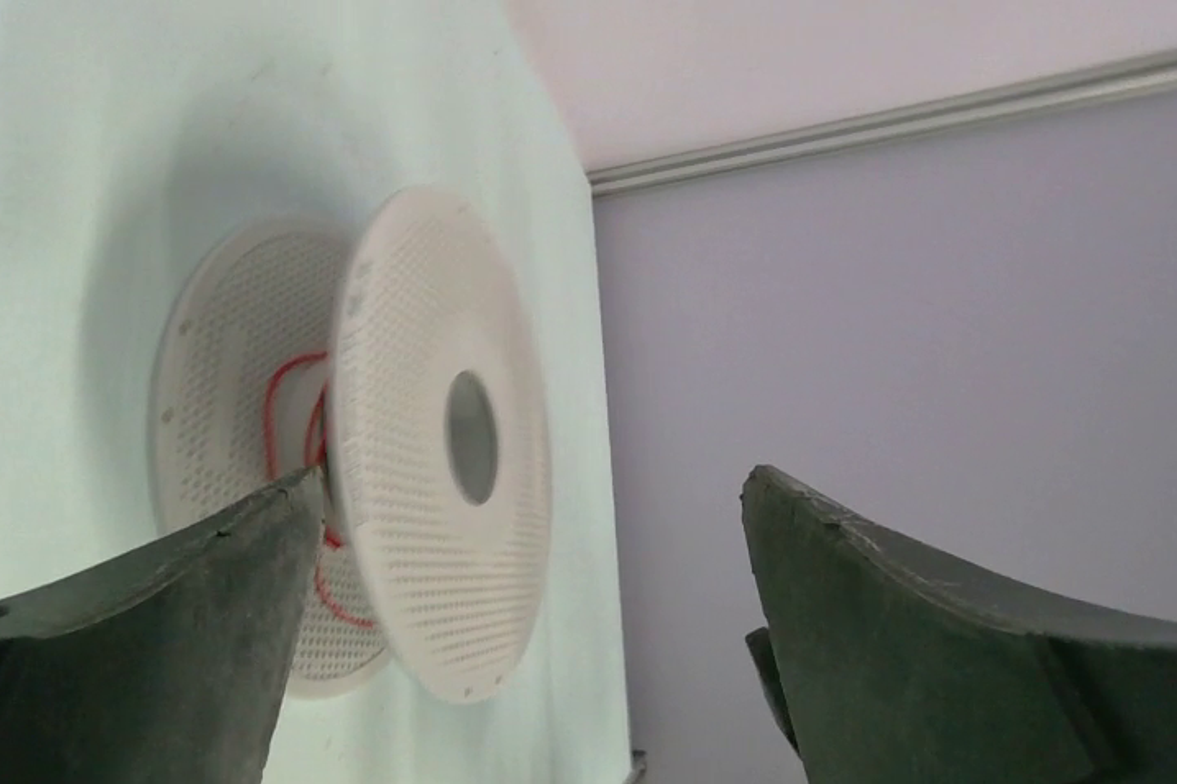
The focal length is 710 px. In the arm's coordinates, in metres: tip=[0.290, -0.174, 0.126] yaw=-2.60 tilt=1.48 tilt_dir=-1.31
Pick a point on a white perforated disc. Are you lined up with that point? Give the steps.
White perforated disc: pixel (447, 517)
Going straight down, the gripper lands at: (80, 527)
Offset right in the picture ~ 0.086 m
Offset up in the picture ~ 0.017 m
Picture right, in the arm's axes = (cos(yaw), sin(yaw)) = (cos(-2.60), sin(-2.60)) = (-0.857, -0.516)
Picture up, in the arm's axes = (-sin(yaw), cos(yaw)) = (0.516, -0.857)
Move = offset right * picture right + offset up * picture up = 0.086 * (-0.857, -0.516) + 0.017 * (0.516, -0.857) = (-0.065, -0.059) m
New position = tip + move = (0.290, -0.174) + (-0.065, -0.059) = (0.225, -0.233) m
Distance to move = sqrt((-0.065)**2 + (-0.059)**2) = 0.088 m
Lined up (within 0.02 m)? 0.088 >= 0.02, so no
